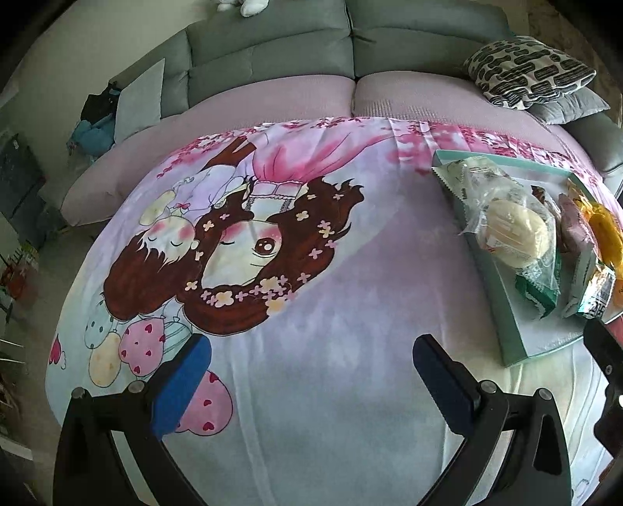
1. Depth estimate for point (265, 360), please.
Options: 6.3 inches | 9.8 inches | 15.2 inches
6.3 inches
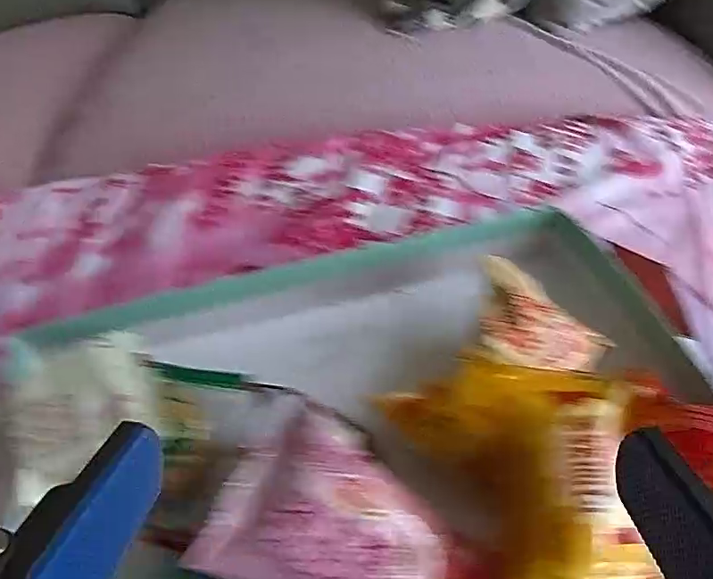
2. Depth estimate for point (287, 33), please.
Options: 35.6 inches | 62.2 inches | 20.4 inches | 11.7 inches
20.4 inches
